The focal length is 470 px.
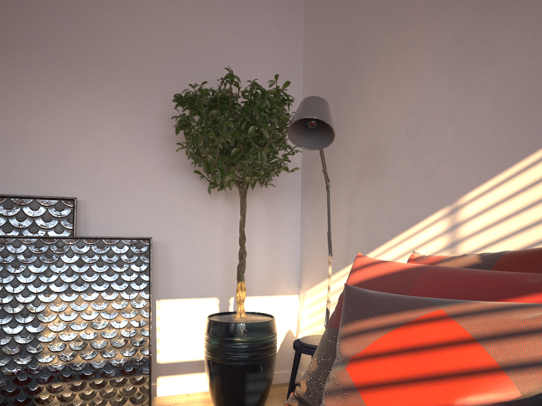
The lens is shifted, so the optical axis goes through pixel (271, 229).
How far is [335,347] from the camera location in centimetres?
142

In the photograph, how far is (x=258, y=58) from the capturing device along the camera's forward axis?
129 inches

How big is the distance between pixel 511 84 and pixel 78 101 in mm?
2346

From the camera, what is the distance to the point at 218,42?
317 cm

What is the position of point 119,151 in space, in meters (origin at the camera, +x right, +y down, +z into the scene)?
(-0.95, -0.48, 2.92)

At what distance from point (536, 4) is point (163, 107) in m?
2.14

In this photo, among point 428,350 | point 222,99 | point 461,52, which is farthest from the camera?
point 222,99

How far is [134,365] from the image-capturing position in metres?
2.70

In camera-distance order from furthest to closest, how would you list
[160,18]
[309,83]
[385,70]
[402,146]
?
[309,83]
[160,18]
[385,70]
[402,146]

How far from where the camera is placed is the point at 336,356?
4.13 feet

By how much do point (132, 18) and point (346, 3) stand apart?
52.8 inches

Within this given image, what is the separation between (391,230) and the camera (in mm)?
2377

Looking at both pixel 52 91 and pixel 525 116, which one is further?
pixel 52 91

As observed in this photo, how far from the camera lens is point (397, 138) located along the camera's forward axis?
235 centimetres

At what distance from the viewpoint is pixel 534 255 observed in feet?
4.53

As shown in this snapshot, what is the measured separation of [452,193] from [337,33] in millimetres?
1476

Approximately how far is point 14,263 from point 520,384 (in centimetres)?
249

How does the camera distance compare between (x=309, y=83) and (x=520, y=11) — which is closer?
(x=520, y=11)

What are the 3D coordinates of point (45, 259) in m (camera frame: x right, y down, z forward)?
(-1.25, 0.17, 2.60)

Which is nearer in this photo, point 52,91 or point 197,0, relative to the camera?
point 52,91

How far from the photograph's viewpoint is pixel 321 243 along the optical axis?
308 cm

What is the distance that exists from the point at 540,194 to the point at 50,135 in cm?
256

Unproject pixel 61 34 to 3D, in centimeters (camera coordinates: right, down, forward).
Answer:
(-125, -116, 281)
